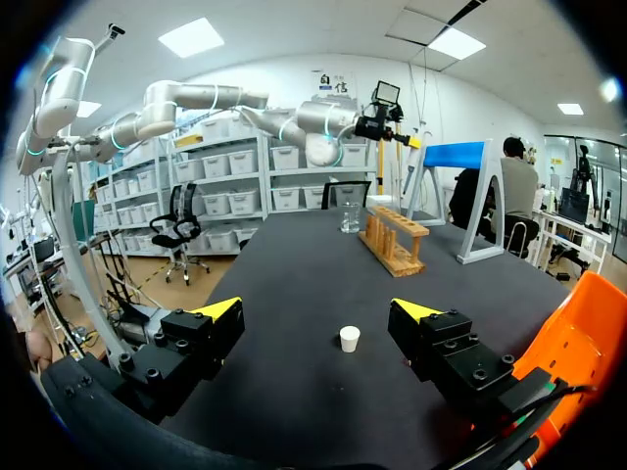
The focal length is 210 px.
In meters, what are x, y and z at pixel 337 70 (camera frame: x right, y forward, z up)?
(0.261, 2.147, 2.101)

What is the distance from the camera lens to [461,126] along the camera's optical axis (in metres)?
2.390

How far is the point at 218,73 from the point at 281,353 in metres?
3.252

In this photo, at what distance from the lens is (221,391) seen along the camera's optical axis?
14.1cm

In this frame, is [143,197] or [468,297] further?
[143,197]

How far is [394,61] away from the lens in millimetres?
2090

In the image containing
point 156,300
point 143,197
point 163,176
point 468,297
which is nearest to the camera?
point 468,297

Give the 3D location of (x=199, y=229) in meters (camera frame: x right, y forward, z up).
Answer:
(-1.200, 1.856, -0.002)

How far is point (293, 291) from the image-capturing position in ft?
1.081

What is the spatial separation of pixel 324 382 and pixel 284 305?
0.148m

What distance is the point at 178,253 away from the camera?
2226mm

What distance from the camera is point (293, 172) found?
2.016 meters

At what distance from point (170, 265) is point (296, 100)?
2.609 meters

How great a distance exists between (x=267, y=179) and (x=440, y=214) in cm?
174.1

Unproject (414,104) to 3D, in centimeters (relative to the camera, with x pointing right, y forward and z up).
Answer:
(136.7, 229.2, 176.3)

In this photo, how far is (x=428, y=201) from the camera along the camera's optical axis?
2.638 meters

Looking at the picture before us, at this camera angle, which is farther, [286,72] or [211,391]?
[286,72]

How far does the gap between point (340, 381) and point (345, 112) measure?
608mm

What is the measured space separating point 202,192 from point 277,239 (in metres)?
2.302

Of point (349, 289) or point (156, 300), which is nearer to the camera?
point (349, 289)

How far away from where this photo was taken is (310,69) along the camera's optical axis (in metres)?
2.124

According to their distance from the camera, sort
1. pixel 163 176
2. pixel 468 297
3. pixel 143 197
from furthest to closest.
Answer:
pixel 143 197, pixel 163 176, pixel 468 297

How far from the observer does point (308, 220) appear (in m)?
0.776
